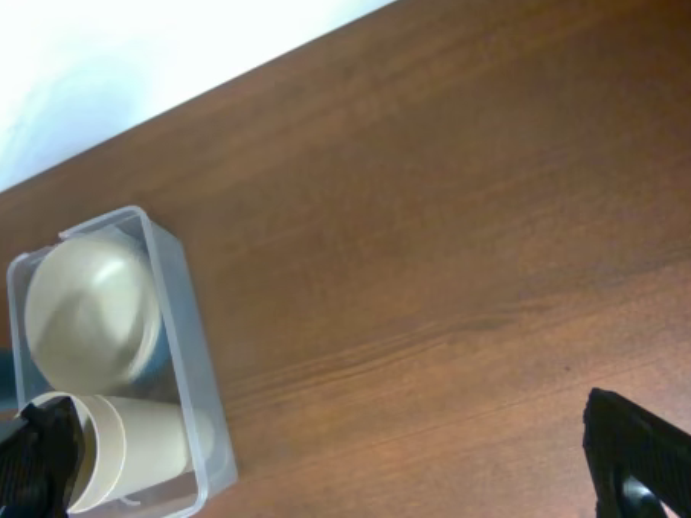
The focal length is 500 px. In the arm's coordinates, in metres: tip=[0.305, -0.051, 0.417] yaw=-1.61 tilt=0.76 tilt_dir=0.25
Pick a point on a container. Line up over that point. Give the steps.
Container: pixel (186, 378)
Going straight down, the gripper lands at: (434, 399)
Gap right in the picture ≈ -0.232 m
Gap up in the picture ≈ 0.018 m
Picture right, in the arm's axes = (cos(yaw), sin(yaw)) = (cos(-1.61), sin(-1.61)) = (-0.039, -0.999)
Picture up, in the arm's axes = (-sin(yaw), cos(yaw)) = (0.999, -0.039)
Move = gap right × picture right + gap up × picture up = -0.232 × (-0.039, -0.999) + 0.018 × (0.999, -0.039) = (0.027, 0.231) m
Target = tip + move = (0.305, -0.051) + (0.027, 0.231) = (0.332, 0.180) m
Length of the move = √(0.027² + 0.231²) = 0.233 m
Lined up to begin with (within 0.02 m)? 0.233 ≥ 0.02, so no
